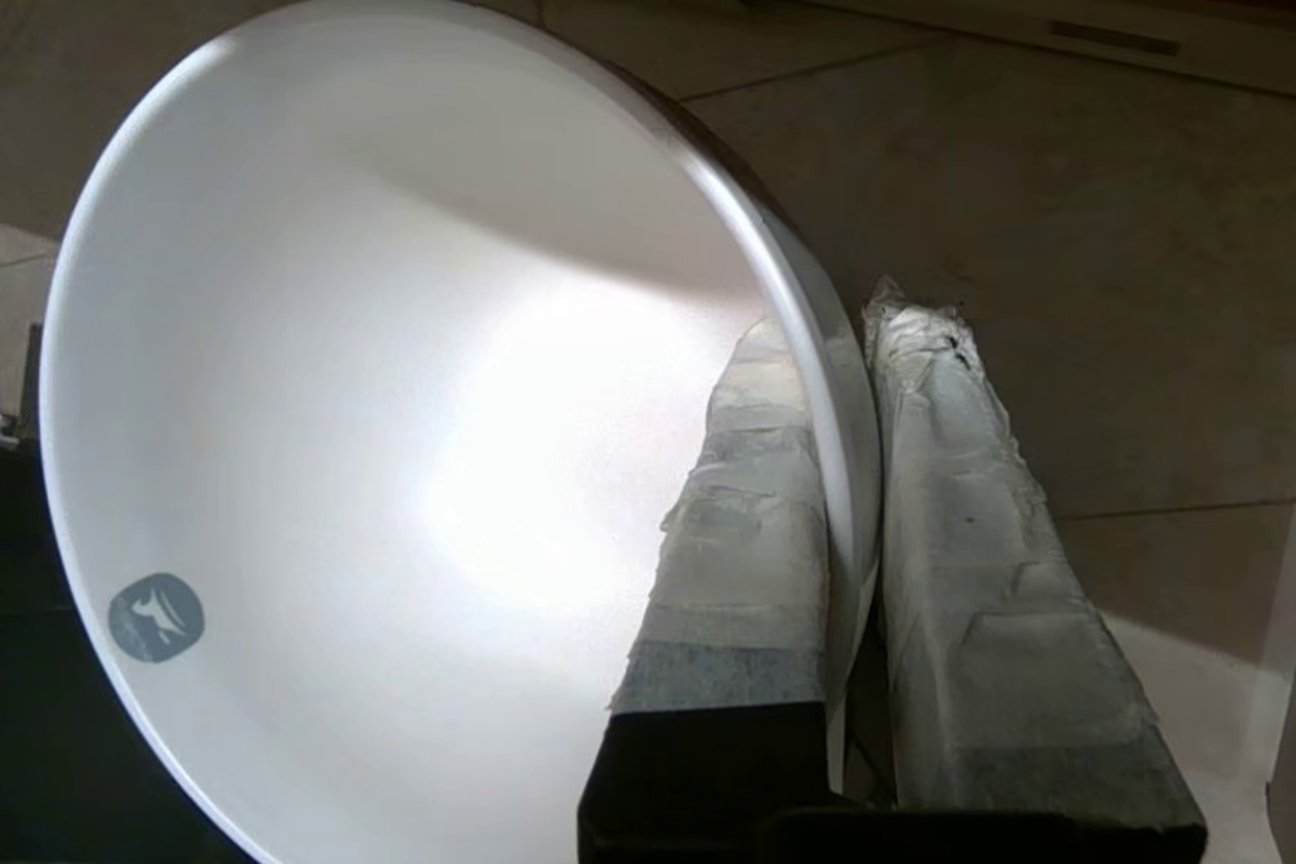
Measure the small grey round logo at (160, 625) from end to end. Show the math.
Actual size ≈ 1.2 cm
Edges: (133, 584), (179, 653)
Apparent size = √((179 - 133)² + (653 - 584)²) = 83 px
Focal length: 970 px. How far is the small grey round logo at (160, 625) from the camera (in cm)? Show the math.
Depth = focal length · actual size / apparent size = 970 · 1.2 / 83 = 14.0 cm
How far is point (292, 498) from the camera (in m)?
0.15
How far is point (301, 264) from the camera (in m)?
0.15
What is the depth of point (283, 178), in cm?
13.7
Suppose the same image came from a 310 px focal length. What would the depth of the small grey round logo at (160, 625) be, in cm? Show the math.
Depth = focal length · actual size / apparent size = 310 · 1.2 / 83 = 4.5 cm
